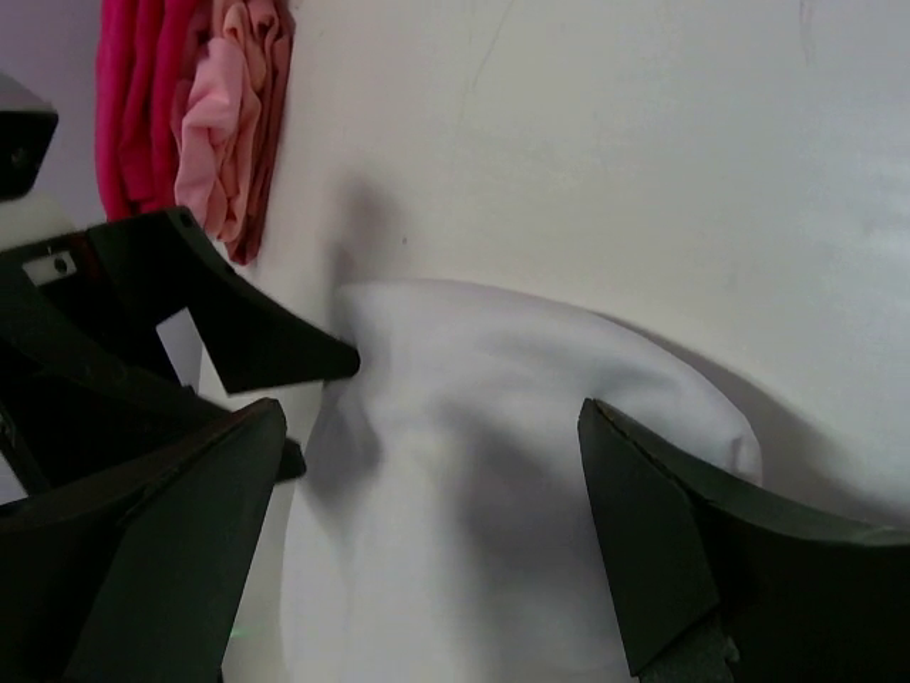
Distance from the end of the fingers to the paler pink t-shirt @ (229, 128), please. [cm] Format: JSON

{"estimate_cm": 35.4}

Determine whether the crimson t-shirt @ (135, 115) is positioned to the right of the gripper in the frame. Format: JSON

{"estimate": false}

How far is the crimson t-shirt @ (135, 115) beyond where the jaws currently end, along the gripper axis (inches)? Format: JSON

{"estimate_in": 11.8}

